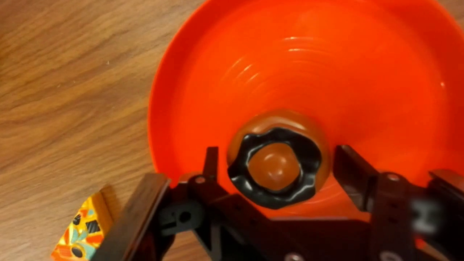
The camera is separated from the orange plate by 7.3 in.
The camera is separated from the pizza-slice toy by 8.3 in.
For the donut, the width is 2.4 in.
